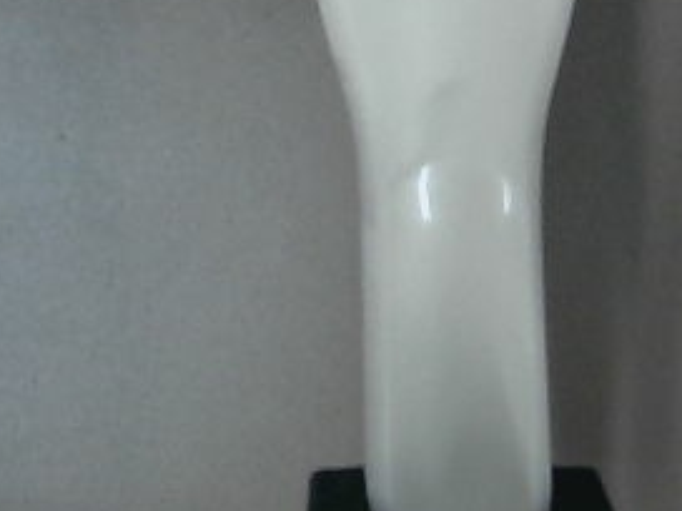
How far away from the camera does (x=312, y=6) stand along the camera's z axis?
7.84 inches

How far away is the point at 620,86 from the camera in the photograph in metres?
0.20

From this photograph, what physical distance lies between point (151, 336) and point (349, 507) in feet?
0.26

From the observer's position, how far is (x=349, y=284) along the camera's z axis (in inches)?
8.47

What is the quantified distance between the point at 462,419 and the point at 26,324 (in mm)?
101

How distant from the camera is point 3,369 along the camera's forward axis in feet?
0.72

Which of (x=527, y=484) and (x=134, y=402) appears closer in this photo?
(x=527, y=484)

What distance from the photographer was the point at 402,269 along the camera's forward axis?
147mm

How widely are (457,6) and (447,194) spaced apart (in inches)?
0.91

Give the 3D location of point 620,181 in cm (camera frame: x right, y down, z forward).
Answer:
(5.1, -1.3, 21.0)

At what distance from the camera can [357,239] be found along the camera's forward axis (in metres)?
0.21

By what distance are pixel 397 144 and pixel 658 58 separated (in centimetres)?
7.8

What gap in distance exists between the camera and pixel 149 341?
8.59 inches

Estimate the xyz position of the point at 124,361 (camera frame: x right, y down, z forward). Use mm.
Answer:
(-40, 19, 219)

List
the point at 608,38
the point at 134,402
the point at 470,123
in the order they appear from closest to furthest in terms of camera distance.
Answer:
the point at 470,123
the point at 608,38
the point at 134,402

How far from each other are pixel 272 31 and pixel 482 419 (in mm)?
85

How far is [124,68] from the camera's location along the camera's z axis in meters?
0.20

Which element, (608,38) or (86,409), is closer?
(608,38)

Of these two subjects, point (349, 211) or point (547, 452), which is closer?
point (547, 452)

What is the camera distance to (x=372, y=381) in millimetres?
152

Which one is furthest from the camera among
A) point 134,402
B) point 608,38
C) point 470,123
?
point 134,402

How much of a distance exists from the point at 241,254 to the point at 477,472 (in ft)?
0.26

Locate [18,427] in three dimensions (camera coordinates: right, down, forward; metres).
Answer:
(-0.060, 0.032, 0.223)
